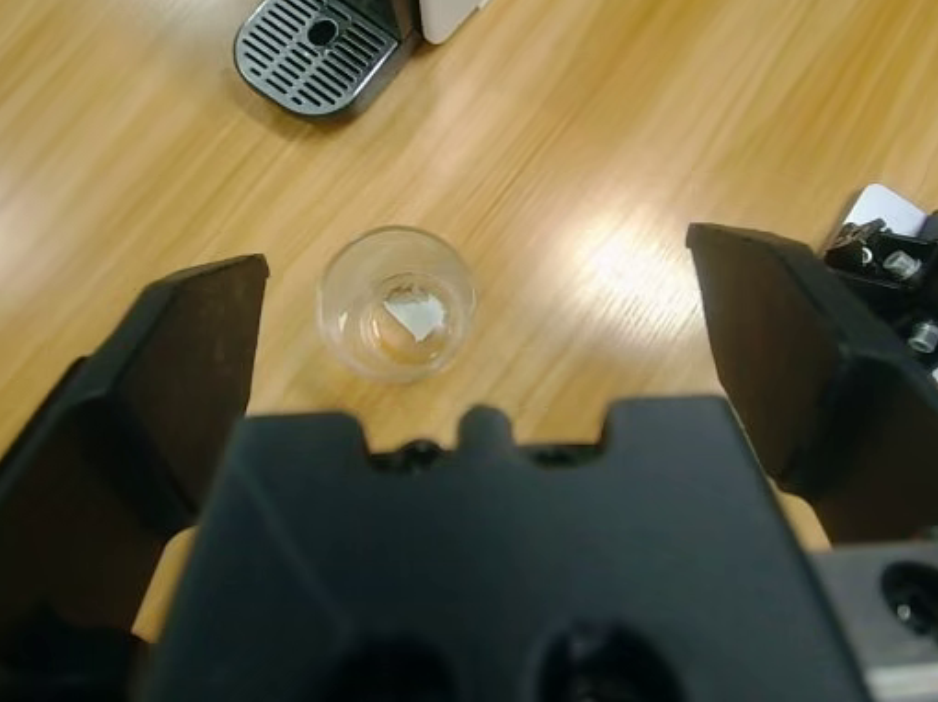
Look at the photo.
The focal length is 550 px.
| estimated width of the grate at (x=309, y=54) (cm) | 8.3 |
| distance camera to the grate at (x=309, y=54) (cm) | 32.3 |
